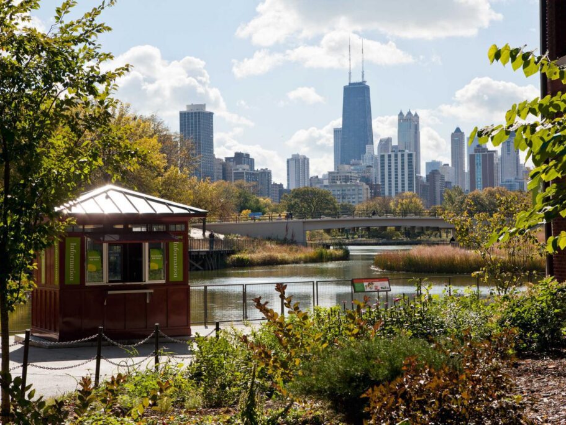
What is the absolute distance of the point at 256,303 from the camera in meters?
8.26

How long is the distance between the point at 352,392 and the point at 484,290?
2364cm

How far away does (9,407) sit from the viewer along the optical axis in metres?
6.95

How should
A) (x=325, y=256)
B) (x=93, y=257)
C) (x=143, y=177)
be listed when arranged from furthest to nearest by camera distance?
(x=325, y=256) > (x=143, y=177) > (x=93, y=257)

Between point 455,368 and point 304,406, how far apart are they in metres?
1.71

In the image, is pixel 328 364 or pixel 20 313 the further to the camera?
pixel 20 313

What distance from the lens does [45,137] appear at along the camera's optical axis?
25.1 ft

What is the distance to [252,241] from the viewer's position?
69.7 metres

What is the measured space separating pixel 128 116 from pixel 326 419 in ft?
154

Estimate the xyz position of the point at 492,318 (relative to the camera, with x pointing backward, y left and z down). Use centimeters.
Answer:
(-1238, -380, 191)

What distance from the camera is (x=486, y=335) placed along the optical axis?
10862mm

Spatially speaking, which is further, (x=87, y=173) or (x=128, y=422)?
(x=87, y=173)

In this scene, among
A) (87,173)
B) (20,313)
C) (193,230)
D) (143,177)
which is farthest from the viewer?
(193,230)

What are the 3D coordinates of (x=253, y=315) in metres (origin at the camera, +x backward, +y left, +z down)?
(-20.73, 0.90, 3.09)

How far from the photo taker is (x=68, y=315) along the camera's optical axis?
1494 cm

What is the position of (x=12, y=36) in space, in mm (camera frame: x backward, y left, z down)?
(-7578, 2969, -1927)

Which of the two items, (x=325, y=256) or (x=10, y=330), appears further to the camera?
(x=325, y=256)

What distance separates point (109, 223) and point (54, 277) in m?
1.67

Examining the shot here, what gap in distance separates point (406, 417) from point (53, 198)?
4361 mm

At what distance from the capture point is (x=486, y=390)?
652cm

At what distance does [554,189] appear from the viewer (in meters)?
3.96

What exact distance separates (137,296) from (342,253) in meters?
50.9

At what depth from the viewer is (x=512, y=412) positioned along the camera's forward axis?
21.3ft
